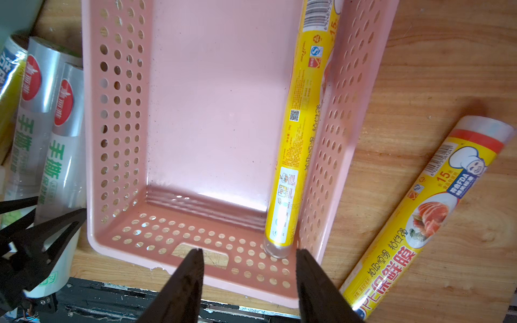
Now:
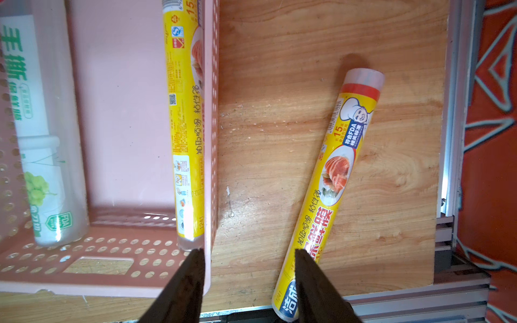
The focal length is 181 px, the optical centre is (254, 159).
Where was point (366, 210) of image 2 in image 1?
[440, 256]
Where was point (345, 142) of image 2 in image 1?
[450, 190]
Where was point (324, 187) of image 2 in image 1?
[413, 229]
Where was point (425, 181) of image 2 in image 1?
[515, 243]
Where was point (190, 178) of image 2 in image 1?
[294, 192]
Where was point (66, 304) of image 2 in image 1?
[134, 268]
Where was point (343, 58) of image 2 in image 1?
[460, 99]
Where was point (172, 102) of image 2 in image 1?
[293, 118]
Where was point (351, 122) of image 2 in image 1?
[463, 172]
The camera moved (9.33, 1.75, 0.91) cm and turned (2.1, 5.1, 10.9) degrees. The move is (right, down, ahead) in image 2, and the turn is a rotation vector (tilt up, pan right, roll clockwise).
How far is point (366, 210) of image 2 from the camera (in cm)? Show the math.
Same point in image 1: (440, 256)
Lens distortion: small, but non-square pixels can throw off triangulation
Depth ≈ 25.9 cm
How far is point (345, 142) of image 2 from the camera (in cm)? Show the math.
Same point in image 1: (450, 190)
Lens distortion: small
Without the rotation = (450, 190) rotated by (-2.1, -5.1, -10.9) degrees = (421, 161)
Shift in x = 421 − 345 = 76 px
Pixels from centre = 421 − 254 = 167 px
Depth = (focal length × move right − pixels from centre × move ahead) / shift = (181 × 9.33 − 167 × 0.91) / 76 = (1688.73 − 151.97) / 76 = 1536.76 / 76 = 20.2 cm
